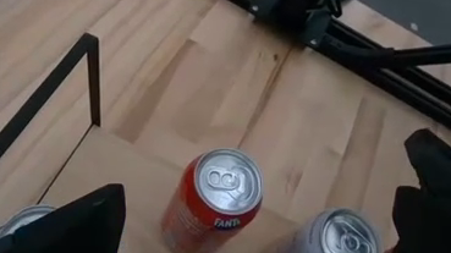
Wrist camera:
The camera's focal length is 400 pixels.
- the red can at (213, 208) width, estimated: 6.0 centimeters
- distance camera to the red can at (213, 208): 28.7 centimeters
